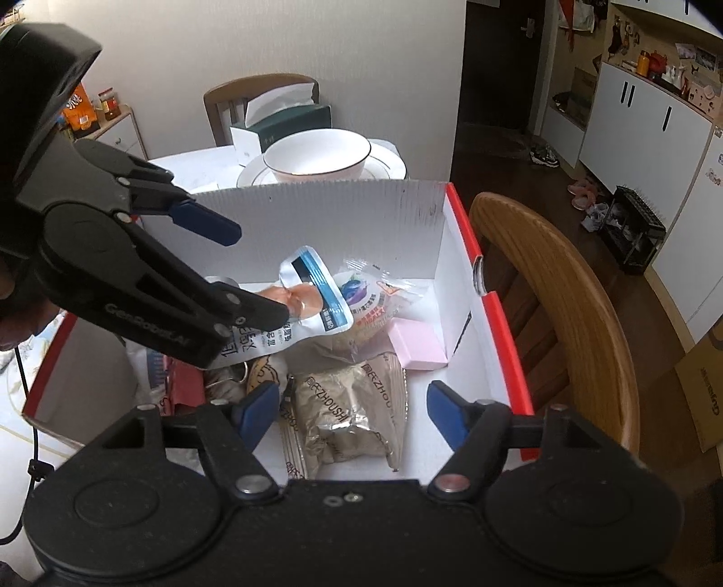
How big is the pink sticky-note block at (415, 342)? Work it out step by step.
Real size ≈ 4.5 cm
Edge pixels: (406, 319), (427, 370)
Apparent size = √((427 − 406)² + (370 − 319)²) = 55 px
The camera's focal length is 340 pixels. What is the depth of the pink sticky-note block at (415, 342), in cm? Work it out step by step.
Distance from the camera = focal length × real size / apparent size = 340 × 4.5 / 55 = 27.8 cm
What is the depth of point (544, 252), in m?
0.333
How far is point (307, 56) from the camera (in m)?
0.918
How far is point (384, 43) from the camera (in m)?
0.878
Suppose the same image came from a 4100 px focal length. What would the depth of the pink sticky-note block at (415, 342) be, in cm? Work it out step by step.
Distance from the camera = focal length × real size / apparent size = 4100 × 4.5 / 55 = 335.5 cm
